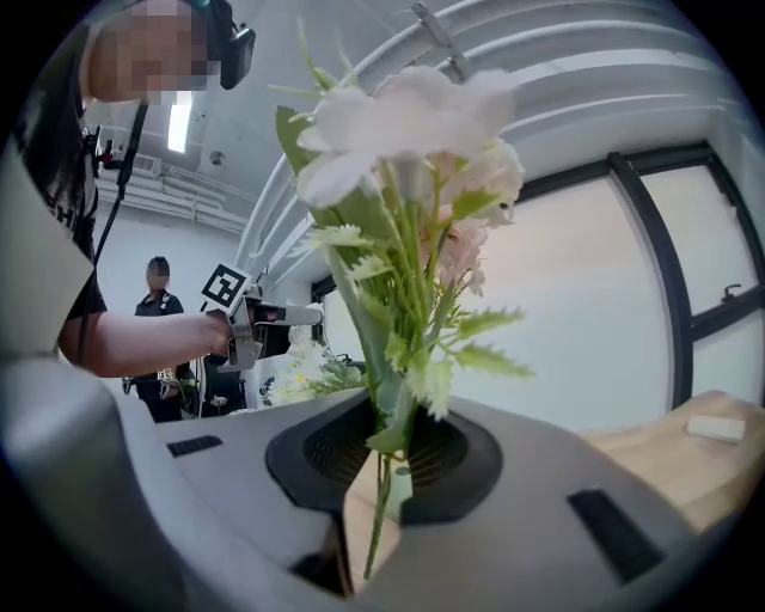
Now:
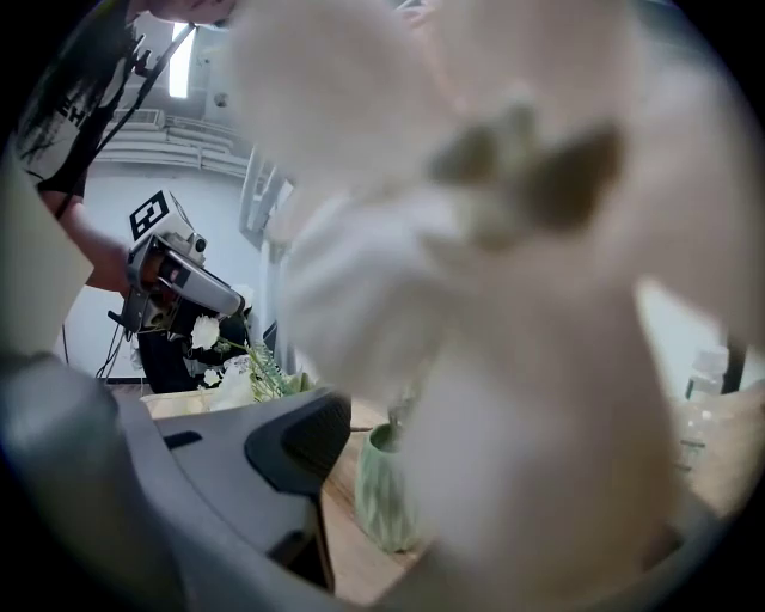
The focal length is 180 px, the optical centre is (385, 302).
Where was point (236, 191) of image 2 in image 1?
[228, 244]
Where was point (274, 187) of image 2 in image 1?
[268, 251]
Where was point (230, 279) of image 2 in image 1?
hidden
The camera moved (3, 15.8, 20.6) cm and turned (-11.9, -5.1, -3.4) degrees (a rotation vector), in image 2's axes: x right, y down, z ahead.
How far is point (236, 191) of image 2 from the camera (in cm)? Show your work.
In image 1: (228, 244)
Lens distortion: too large to triangulate
Depth ≈ 186.1 cm
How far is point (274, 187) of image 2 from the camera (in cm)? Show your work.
In image 1: (268, 251)
Lens distortion: too large to triangulate
Depth ≈ 131.7 cm
